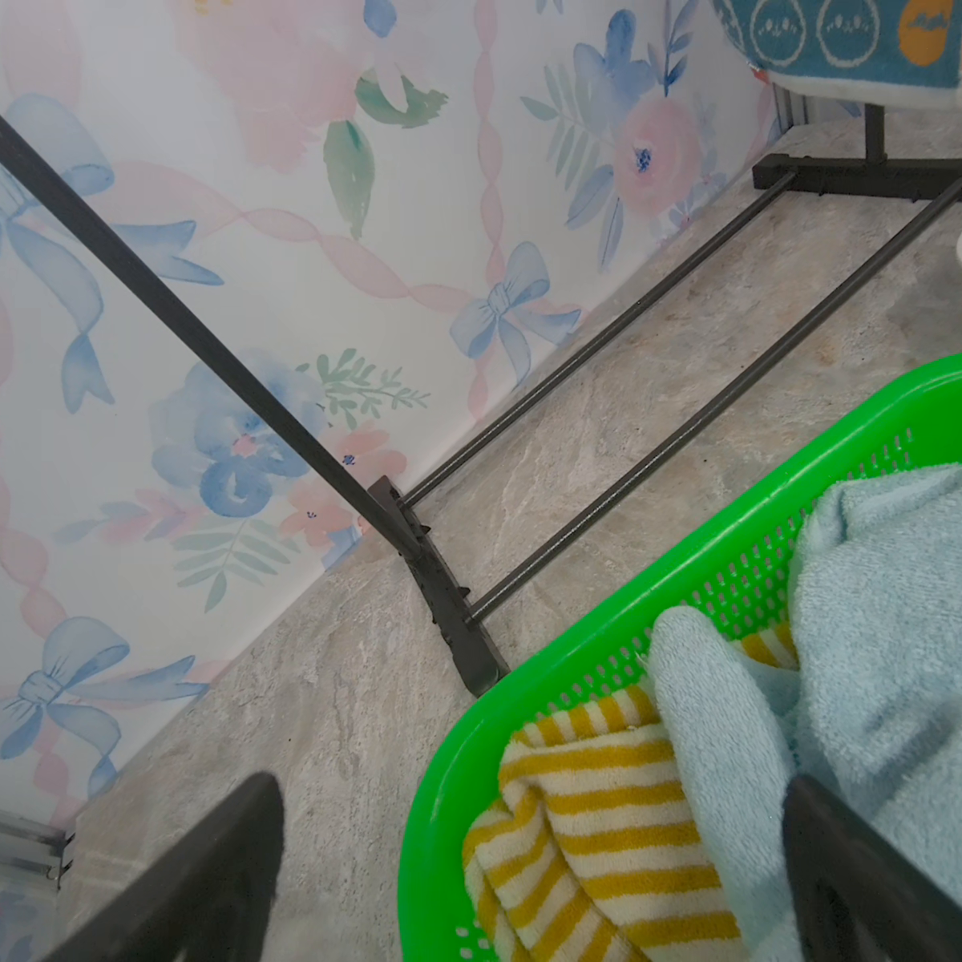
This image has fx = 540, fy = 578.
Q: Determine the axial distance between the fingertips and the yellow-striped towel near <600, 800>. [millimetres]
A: Roughly 88 mm.
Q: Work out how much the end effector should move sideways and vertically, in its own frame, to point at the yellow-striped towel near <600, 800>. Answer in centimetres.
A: Move the gripper 2.5 cm right and 12.8 cm down.
